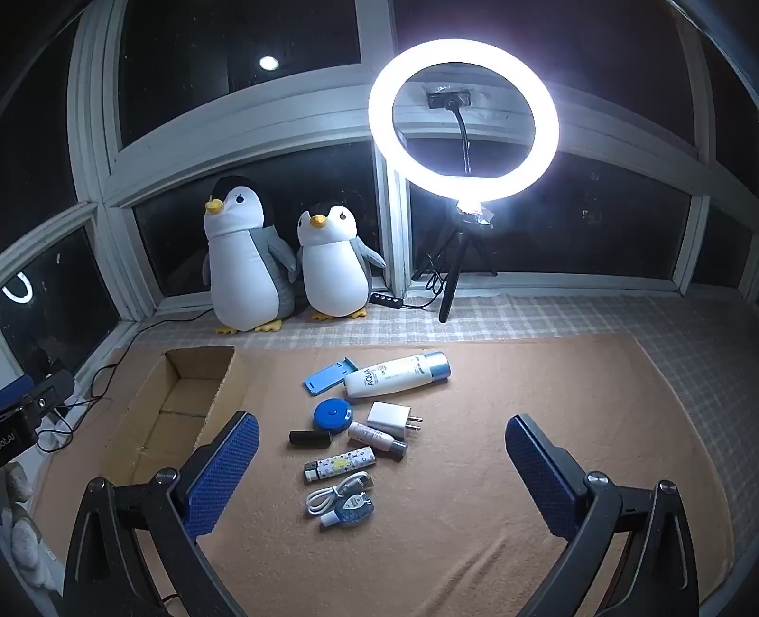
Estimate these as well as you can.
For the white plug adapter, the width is 3.7 cm.
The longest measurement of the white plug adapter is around 6.3 cm.
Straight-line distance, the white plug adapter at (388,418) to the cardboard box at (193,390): 32.7 cm.
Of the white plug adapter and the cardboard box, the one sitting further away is the cardboard box.
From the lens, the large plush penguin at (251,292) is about 48.9 cm away.
